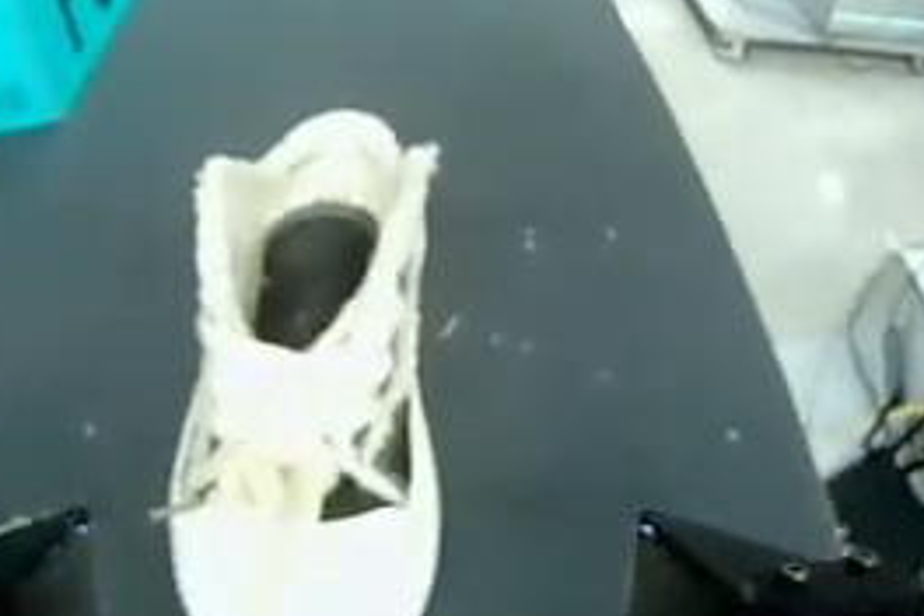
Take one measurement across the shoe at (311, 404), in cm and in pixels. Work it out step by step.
True size ≈ 7.8 cm
Edges: (190, 404), (421, 404)
Apparent size = 421 - 190 = 231 px
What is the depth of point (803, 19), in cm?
171.0
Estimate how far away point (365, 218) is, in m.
0.28
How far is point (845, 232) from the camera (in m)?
1.29
